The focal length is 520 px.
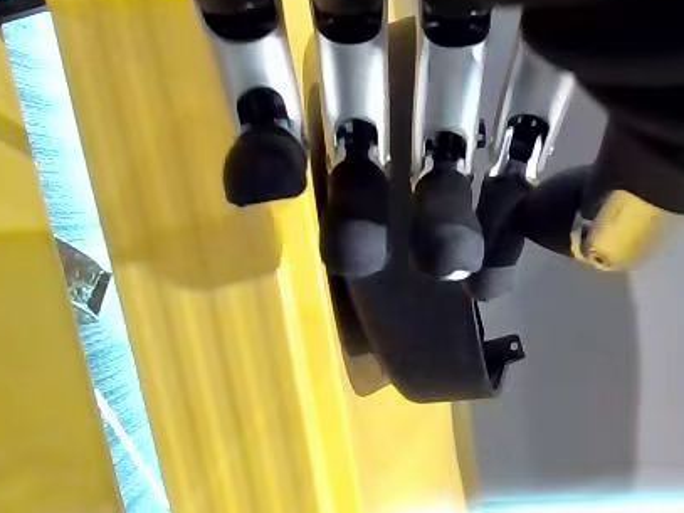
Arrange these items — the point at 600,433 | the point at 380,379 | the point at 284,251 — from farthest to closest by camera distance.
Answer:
the point at 600,433 → the point at 380,379 → the point at 284,251

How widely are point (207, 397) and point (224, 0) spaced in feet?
0.325

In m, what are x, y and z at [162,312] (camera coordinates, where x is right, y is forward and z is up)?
(-0.048, 0.145, -0.016)

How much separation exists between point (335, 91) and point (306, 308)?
0.180 ft

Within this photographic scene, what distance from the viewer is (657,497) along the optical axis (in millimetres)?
690

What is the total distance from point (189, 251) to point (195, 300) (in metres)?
0.013

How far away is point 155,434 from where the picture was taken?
0.496 feet

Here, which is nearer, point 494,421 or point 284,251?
point 284,251

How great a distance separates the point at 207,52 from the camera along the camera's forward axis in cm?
13.5

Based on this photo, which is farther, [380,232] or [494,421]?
[494,421]

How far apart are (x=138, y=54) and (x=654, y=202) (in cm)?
12.3

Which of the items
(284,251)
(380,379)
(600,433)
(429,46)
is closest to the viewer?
(429,46)

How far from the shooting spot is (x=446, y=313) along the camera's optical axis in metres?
0.161

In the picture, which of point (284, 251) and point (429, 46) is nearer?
point (429, 46)

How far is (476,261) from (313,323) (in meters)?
0.052

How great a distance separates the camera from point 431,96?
110 mm

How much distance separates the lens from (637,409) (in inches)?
27.14

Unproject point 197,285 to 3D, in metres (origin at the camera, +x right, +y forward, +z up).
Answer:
(-0.038, 0.142, -0.008)

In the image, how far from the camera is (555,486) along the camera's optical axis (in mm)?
737

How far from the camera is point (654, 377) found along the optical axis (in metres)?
0.679

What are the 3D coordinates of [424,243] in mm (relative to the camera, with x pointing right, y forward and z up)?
(17, 106, 2)

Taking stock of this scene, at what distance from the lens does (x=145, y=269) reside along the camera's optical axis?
146 mm

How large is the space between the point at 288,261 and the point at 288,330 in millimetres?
18
